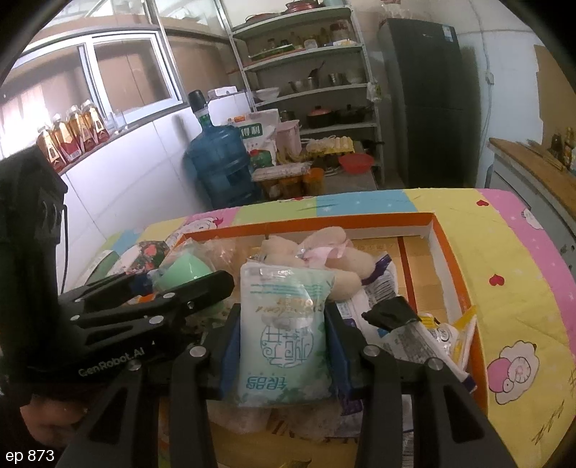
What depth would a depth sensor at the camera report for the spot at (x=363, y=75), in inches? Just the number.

54.2

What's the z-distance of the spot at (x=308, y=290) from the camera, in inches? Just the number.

4.3

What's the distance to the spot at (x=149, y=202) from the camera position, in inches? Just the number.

27.6

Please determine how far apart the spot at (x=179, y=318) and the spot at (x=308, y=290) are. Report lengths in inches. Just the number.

2.6

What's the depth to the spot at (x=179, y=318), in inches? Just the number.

3.9

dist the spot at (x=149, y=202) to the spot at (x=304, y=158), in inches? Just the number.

34.4

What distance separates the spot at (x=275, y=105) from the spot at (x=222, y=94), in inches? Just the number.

26.6

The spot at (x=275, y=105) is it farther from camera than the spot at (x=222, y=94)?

yes

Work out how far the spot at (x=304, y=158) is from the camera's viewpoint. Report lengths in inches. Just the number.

47.6

